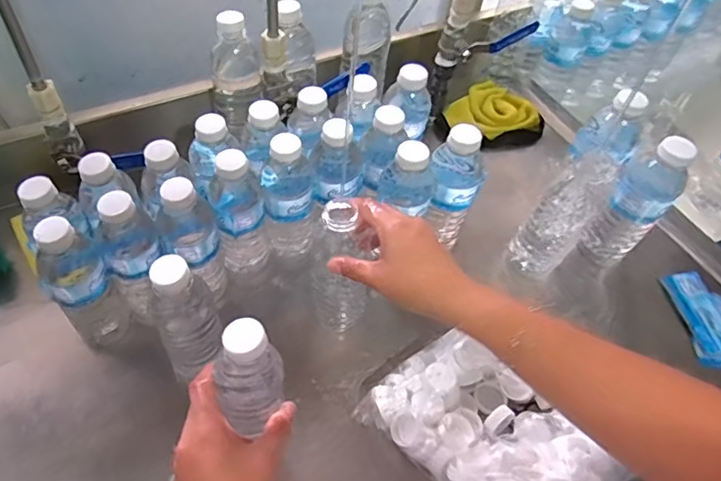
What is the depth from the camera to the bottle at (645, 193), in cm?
58.1
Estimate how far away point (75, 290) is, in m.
0.495
